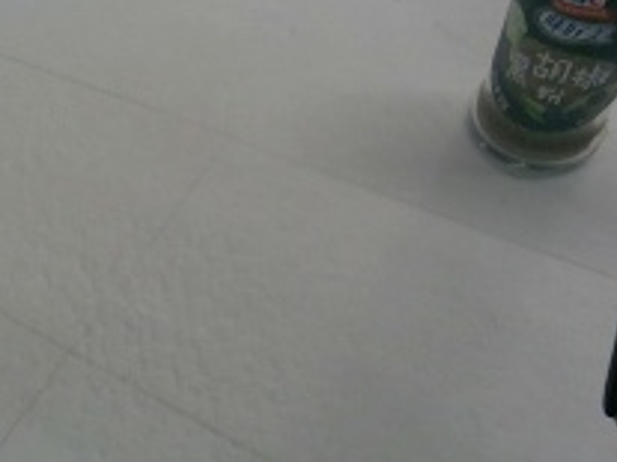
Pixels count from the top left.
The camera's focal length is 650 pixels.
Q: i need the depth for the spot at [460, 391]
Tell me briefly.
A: The spot at [460, 391] sits about 18.1 cm away.
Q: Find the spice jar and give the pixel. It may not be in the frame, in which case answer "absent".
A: [567, 43]
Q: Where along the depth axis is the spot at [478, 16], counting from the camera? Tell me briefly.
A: The depth is 27.0 cm.
